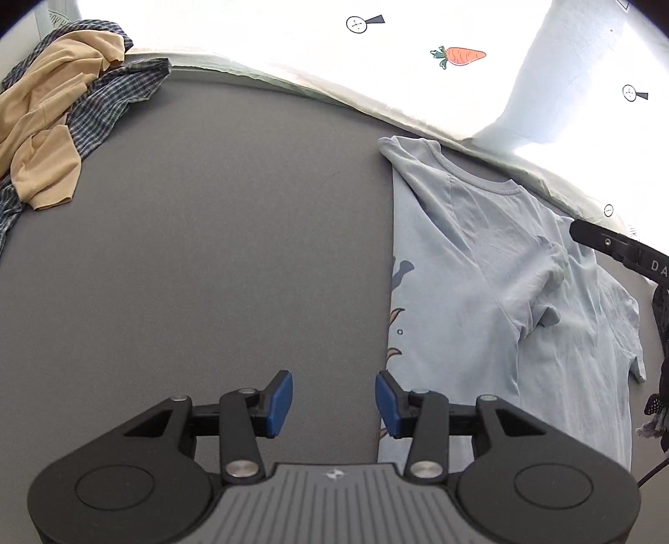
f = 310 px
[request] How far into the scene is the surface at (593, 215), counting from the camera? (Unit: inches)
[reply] approximately 17.8 in
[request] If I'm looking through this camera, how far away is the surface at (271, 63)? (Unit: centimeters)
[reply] approximately 34.9 cm
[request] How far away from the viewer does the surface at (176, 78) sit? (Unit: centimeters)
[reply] approximately 36.8 cm
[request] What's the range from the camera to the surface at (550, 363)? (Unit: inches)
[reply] approximately 10.7 in
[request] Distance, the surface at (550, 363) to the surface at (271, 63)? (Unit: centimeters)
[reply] approximately 53.0 cm
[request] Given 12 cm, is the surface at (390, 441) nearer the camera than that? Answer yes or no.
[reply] no
